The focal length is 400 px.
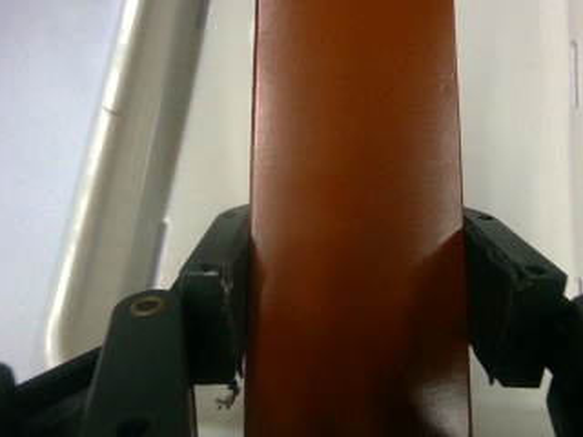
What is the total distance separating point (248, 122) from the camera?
0.160m

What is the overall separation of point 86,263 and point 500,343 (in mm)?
107

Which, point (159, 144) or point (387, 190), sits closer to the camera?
point (387, 190)

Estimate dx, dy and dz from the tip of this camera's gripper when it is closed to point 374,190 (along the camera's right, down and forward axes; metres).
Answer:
(0.001, -0.012, -0.035)

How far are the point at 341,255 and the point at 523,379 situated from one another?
0.040 metres

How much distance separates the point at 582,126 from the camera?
0.175m

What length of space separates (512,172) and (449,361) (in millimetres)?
128

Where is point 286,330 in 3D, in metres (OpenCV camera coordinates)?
(-0.001, 0.021, 0.074)

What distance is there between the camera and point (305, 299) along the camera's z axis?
7.4 centimetres

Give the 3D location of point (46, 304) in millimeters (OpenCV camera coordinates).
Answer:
(-85, 30, 142)

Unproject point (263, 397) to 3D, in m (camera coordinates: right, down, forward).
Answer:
(-0.005, 0.034, 0.074)

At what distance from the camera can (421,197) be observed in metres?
0.076

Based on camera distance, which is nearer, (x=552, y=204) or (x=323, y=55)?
(x=323, y=55)

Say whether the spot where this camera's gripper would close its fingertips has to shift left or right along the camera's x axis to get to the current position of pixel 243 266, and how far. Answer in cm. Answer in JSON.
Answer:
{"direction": "left", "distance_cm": 2.4}

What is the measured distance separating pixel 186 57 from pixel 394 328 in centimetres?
13.3

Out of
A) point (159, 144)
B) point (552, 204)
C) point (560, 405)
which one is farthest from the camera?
point (552, 204)

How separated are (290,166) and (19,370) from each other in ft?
0.413

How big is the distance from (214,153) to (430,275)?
10.6cm

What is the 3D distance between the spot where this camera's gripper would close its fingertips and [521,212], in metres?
0.102

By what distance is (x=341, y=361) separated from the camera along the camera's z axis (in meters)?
0.073

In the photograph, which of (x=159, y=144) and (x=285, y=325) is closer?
(x=285, y=325)

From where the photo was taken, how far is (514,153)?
17.1 cm

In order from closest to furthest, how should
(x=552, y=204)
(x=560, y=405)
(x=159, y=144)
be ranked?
(x=560, y=405) → (x=159, y=144) → (x=552, y=204)

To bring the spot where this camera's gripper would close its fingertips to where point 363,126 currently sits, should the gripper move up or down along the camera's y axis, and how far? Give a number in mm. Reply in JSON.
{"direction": "up", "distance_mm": 25}

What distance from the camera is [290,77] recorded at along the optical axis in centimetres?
8.0

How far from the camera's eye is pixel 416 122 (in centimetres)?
7.8

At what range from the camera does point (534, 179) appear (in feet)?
0.558
